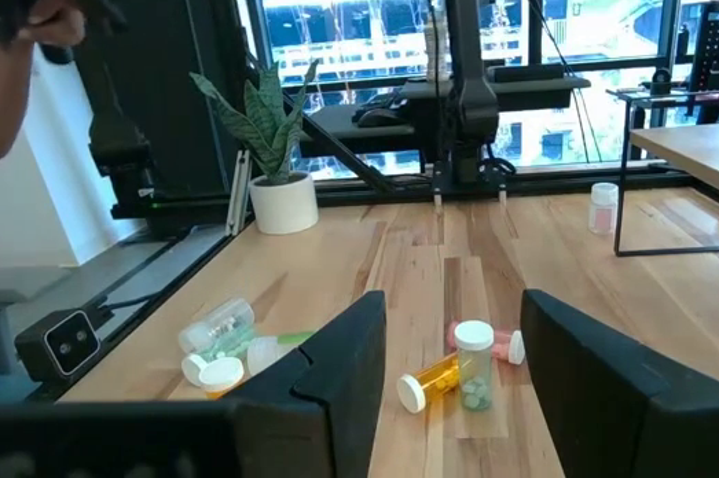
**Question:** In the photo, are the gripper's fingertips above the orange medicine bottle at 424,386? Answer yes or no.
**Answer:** Yes.

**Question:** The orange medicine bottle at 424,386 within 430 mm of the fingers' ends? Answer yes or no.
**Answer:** Yes.

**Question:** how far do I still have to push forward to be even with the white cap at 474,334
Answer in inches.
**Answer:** 6.1 in.

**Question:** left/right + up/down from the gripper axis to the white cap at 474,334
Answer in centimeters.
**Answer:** Right: 2.5 cm; down: 11.1 cm.

